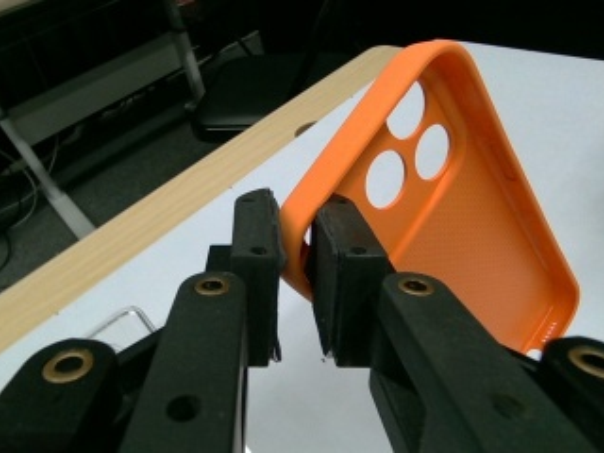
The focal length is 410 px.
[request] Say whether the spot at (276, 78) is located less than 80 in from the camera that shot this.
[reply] yes
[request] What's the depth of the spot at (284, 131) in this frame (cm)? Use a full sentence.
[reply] The distance between the lens and the spot at (284, 131) is 52.0 cm.
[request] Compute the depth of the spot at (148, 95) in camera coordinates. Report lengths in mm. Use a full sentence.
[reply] In this image, the depth of the spot at (148, 95) is roughly 2113 mm.
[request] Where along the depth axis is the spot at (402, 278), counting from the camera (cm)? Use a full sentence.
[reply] From the lens, the spot at (402, 278) is about 7.7 cm away.
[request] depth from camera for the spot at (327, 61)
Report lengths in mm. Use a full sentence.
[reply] The range from the camera to the spot at (327, 61) is 937 mm.
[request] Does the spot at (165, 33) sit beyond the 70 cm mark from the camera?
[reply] yes
